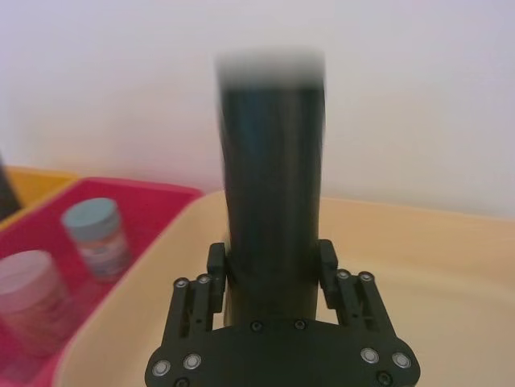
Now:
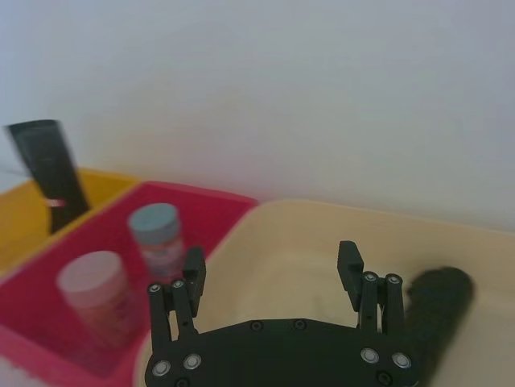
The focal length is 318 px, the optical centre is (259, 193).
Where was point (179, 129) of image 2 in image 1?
[120, 121]
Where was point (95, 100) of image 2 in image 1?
[25, 91]
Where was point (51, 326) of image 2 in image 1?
out of view
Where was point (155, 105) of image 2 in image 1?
[92, 96]
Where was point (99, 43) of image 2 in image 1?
[24, 27]
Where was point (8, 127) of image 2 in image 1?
out of view
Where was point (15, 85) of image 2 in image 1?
out of view
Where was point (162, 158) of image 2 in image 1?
[104, 152]
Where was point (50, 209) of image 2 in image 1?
out of view
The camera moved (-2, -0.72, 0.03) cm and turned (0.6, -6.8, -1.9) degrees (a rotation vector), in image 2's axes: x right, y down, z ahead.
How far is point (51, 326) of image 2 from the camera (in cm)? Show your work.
Match in image 1: out of view, so can't triangulate
Estimated depth ≈ 32.0 cm
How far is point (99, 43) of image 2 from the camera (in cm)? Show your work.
Match in image 1: (24, 27)
Lens distortion: small
With the camera's turn undone = (24, 27) rotated by (-0.6, 6.8, 1.9) degrees = (84, 37)
Parallax in x = 84 − 99 = -15 px
Pixels from centre = 84 − 259 = -175 px
Depth = (focal length × move right − pixels from centre × move ahead) ÷ parallax = (318 × (-2) − (-175) × 0.03) ÷ (-15) = (-636 − (-5.25)) ÷ (-15) = -630.75 ÷ (-15) = 42.0 cm
